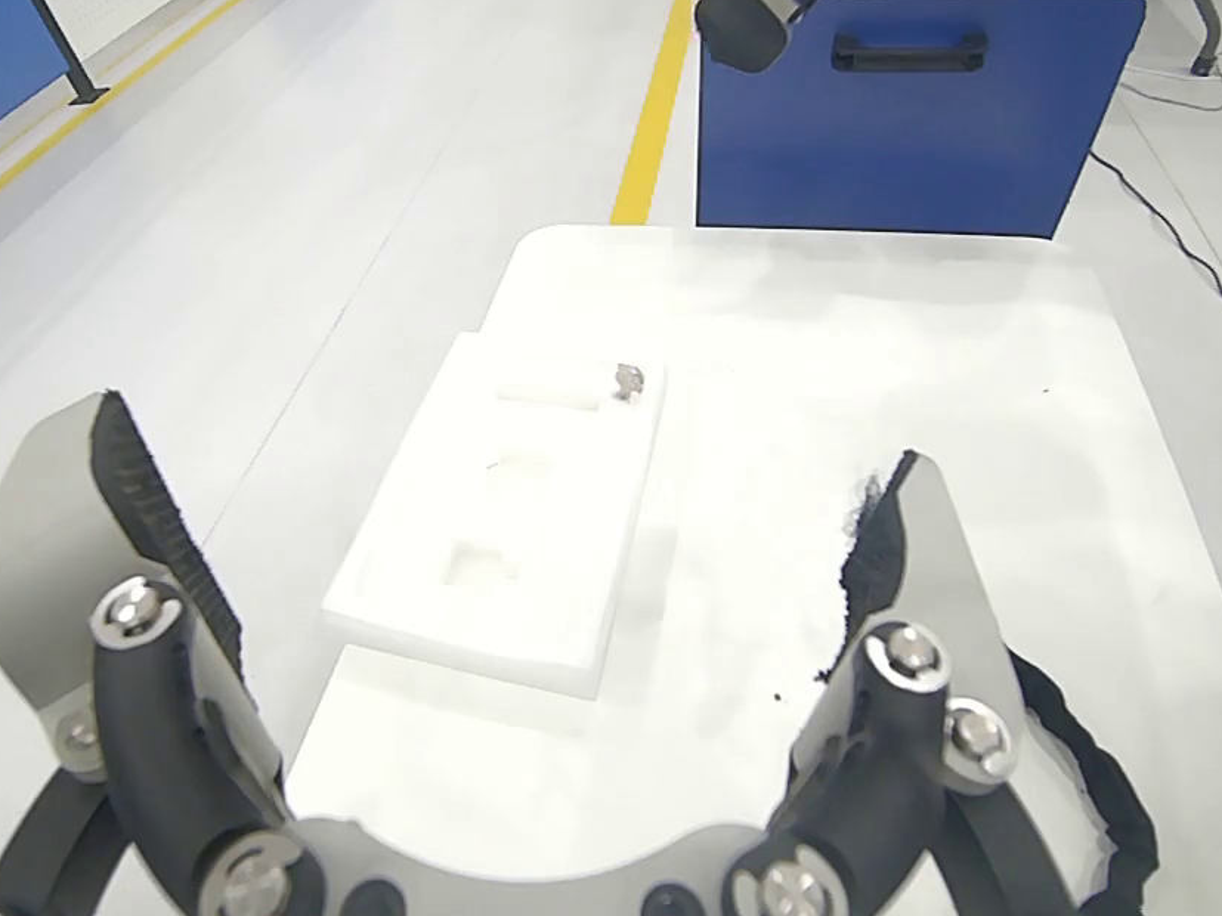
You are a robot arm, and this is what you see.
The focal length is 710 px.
**Any idea how wide the white foam tray is (m)?**
Approximately 0.201 m.

